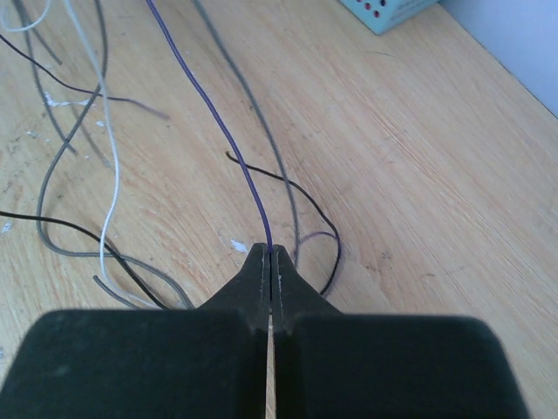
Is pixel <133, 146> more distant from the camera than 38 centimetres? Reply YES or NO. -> NO
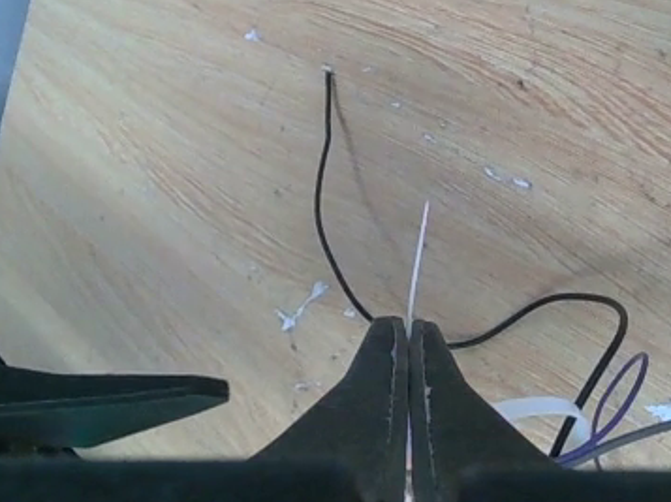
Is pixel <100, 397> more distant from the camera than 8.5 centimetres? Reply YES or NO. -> YES
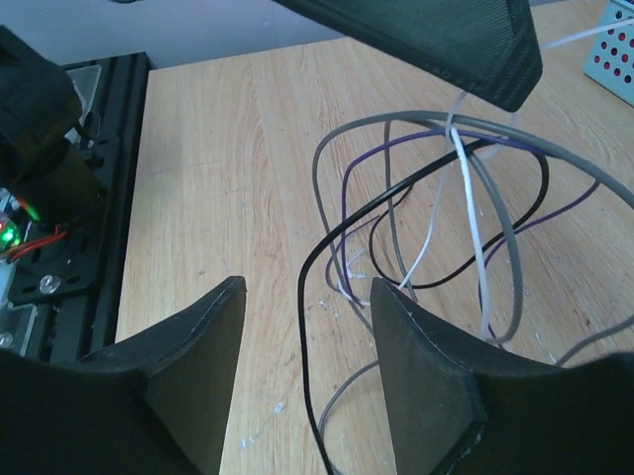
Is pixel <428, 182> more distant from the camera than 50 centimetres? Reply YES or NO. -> NO
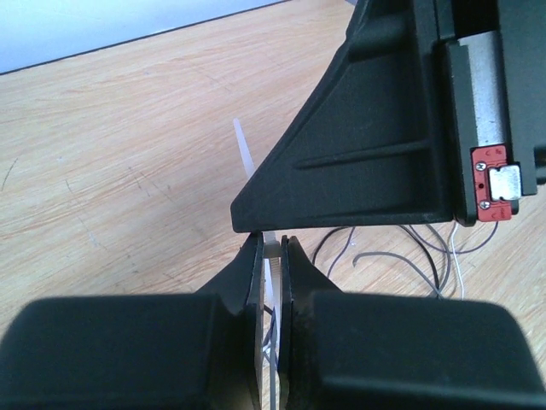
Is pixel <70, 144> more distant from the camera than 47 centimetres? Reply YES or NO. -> NO
